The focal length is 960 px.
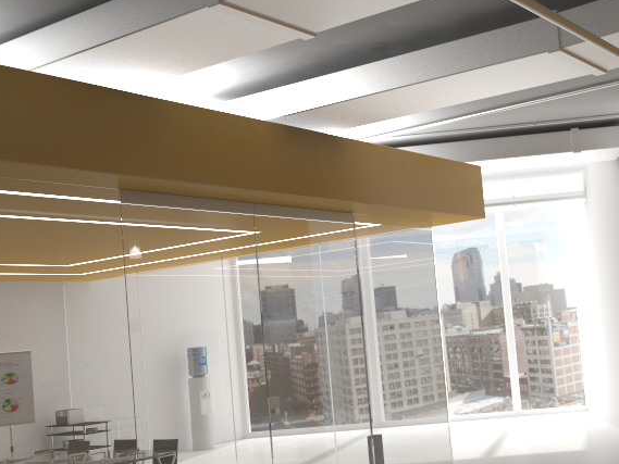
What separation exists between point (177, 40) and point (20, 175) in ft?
5.29

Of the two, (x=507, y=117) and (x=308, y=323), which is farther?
(x=507, y=117)

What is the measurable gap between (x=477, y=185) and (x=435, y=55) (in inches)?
173

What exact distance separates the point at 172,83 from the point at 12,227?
2.74 metres

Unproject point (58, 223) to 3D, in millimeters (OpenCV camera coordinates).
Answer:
(-2003, -65, 7914)

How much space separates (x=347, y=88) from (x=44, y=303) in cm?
334

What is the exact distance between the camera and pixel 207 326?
29.7 ft

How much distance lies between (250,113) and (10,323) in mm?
3407

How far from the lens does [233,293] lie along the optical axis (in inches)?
370

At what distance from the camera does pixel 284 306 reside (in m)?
9.97

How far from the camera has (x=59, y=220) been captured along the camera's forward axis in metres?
7.92

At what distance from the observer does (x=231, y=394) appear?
9185 millimetres

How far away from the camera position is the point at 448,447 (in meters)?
12.1

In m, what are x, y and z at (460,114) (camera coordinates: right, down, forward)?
(1.88, -1.46, 11.95)

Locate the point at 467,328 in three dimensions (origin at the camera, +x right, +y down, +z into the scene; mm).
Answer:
(3245, 1991, 19618)

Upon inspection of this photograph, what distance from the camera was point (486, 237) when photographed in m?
19.8

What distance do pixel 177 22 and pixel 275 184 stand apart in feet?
9.05

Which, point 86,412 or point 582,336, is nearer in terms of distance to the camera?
point 86,412

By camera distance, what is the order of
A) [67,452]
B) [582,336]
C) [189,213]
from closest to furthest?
[67,452], [189,213], [582,336]

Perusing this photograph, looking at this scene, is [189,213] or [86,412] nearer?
[86,412]

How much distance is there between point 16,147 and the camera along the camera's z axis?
712 centimetres

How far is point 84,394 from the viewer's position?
7.87 meters

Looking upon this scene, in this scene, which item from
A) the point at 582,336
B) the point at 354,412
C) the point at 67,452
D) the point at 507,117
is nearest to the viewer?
the point at 67,452
